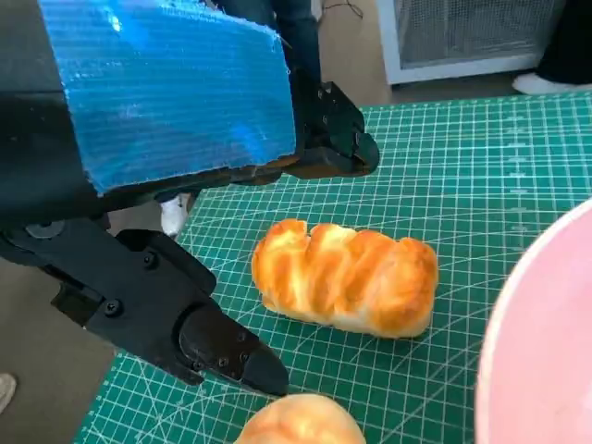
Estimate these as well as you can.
Taking 9.6 cm as the threshold, is the bun located at (301, 426) beyond it from the camera? Write 1 for yes and 0 for no.
1
which one closer to camera, the point at (584, 102) or the loaf located at (347, 278)?
loaf located at (347, 278)
Is the point at (77, 409) nearer to the point the photo was taken from than the point at (443, 129)? Write 1 for yes and 0 for no.
0
What's the depth of the point at (397, 53) in this frame? [centimetres] Leave out the unit.
128
